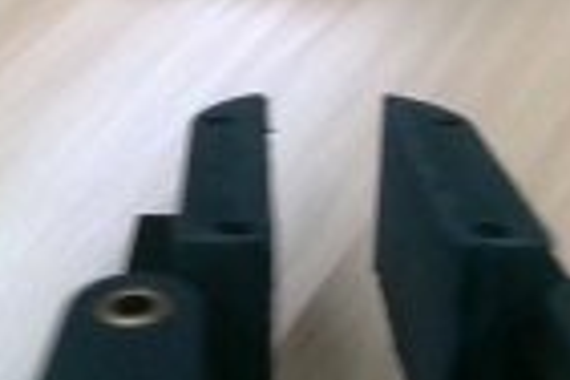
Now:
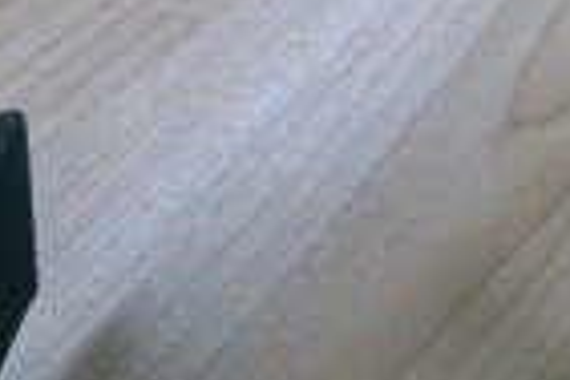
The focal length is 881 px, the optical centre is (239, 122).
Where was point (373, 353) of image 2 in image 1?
out of view
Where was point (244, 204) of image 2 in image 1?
out of view
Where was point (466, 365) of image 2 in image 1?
out of view
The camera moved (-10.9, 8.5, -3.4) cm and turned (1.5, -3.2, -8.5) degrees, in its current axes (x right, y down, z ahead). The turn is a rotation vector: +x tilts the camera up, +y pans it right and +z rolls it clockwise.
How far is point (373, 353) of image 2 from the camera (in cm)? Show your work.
In image 1: out of view, so can't triangulate
Estimated depth ≈ 11.3 cm
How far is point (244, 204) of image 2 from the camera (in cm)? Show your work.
In image 1: out of view, so can't triangulate
Estimated depth ≈ 12.4 cm
